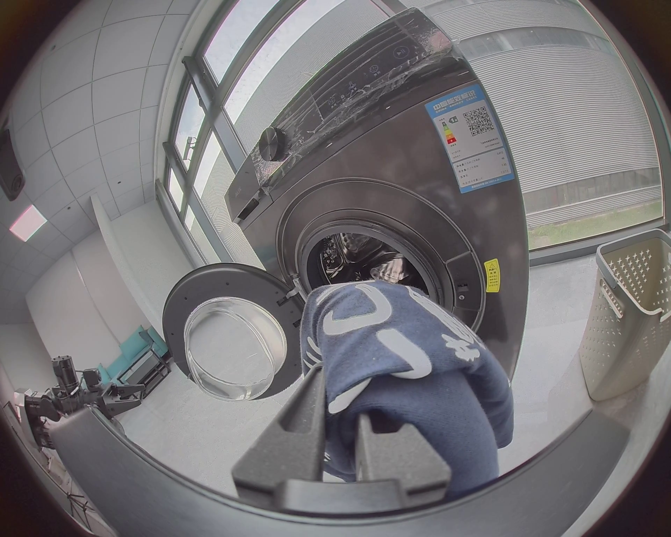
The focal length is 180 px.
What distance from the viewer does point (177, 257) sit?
294.3cm

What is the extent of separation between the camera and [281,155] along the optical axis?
0.871 feet

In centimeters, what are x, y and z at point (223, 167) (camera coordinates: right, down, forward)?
(-113.0, -99.6, 149.0)

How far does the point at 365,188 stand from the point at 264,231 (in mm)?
287

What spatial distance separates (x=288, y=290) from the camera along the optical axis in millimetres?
476

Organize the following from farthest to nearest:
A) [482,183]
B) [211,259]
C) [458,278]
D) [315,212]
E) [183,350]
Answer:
1. [211,259]
2. [183,350]
3. [315,212]
4. [458,278]
5. [482,183]

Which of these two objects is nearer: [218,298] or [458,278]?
[458,278]

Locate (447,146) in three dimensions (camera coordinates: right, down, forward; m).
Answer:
(0.122, -0.133, 0.157)

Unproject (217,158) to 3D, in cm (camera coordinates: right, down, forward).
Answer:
(-121.5, -110.7, 147.4)

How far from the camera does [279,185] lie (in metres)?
0.31

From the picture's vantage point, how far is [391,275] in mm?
660

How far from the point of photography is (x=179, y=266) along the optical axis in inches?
116.25

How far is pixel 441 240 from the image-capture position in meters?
0.23

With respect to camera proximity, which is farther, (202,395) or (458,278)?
(202,395)

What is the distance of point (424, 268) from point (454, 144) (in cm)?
17.4

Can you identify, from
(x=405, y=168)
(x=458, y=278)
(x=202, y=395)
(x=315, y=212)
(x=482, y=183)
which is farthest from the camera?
(x=202, y=395)

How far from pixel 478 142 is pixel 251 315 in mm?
531

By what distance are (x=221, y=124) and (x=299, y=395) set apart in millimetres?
1918

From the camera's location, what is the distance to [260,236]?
1.460 feet

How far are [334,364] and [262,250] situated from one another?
18.34 inches

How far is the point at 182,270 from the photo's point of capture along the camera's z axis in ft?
9.83

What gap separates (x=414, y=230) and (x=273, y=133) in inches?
10.52

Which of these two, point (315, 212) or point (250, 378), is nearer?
point (315, 212)
